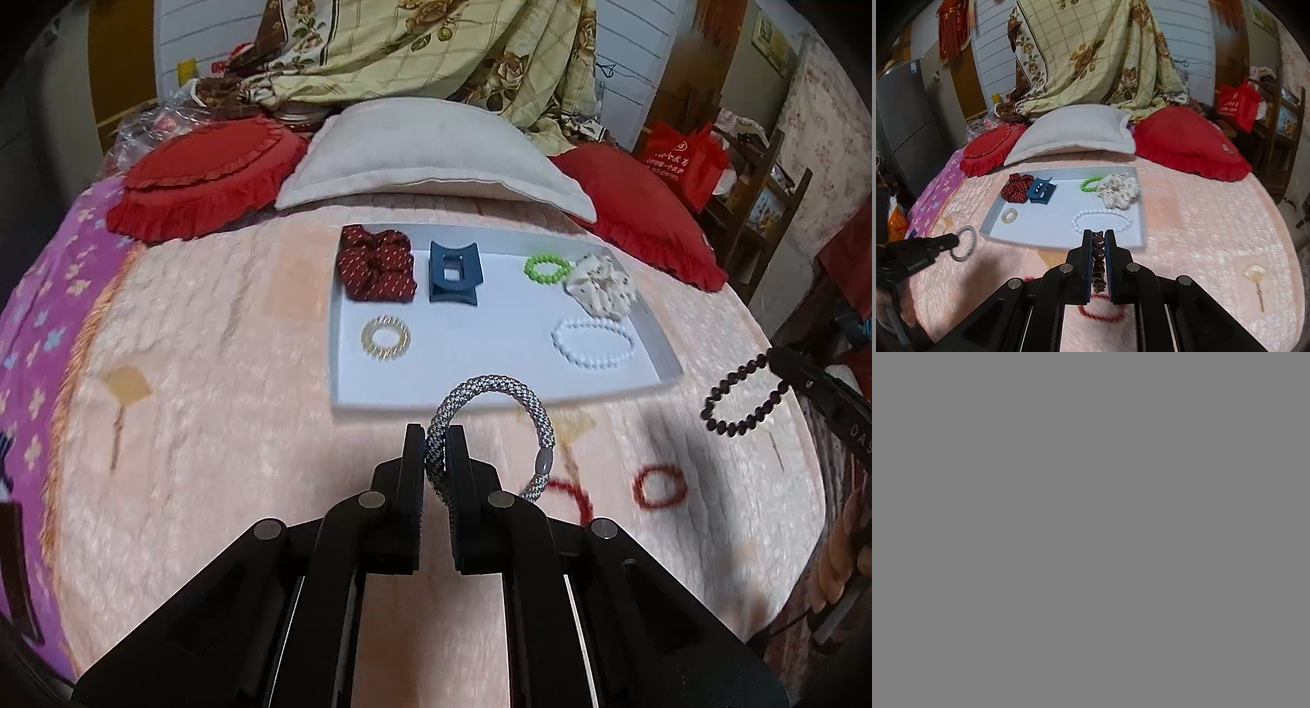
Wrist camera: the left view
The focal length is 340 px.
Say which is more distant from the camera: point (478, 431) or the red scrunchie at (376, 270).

The red scrunchie at (376, 270)

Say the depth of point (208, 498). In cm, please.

18.3 centimeters

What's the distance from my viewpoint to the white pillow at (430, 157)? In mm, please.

364 millimeters

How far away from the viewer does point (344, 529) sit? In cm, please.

6.4 centimeters

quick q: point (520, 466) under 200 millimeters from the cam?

No

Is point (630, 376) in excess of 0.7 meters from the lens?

No

